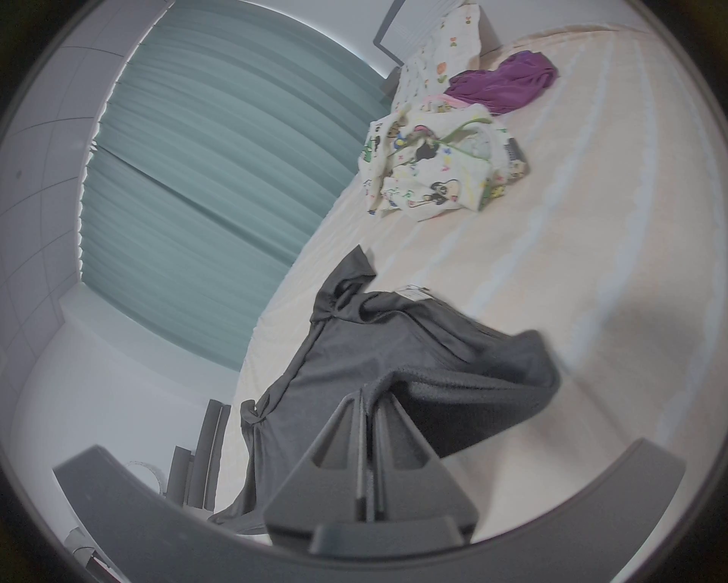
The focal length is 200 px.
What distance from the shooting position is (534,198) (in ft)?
0.439

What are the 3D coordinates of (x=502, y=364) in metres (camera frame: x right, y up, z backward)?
(0.083, -0.043, -0.098)

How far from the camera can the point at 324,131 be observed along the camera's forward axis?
1139 mm

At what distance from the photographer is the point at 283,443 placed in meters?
0.274

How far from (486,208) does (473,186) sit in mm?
28

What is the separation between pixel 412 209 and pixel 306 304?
1.236 ft

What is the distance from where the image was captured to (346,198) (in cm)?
85.3

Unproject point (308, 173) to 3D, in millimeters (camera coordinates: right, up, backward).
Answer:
(-400, 862, -1272)

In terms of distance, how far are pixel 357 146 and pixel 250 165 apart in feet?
2.596

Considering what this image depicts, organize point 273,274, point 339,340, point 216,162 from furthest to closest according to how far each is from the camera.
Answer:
point 273,274
point 216,162
point 339,340

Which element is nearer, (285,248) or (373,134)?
(373,134)

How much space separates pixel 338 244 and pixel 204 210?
143.2 centimetres

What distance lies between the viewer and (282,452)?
0.261 m

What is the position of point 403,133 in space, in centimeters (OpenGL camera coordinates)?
(5.8, 22.9, -23.4)

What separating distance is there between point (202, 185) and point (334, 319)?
1.644 m

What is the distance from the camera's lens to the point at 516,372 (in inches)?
3.55

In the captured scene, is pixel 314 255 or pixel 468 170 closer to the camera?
pixel 468 170

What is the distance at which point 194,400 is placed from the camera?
1.593m

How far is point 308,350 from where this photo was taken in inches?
13.71

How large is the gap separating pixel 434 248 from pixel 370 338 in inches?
5.19

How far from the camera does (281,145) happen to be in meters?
1.124

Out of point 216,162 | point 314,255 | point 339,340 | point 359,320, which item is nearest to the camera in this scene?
point 359,320

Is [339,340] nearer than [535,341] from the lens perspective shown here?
No
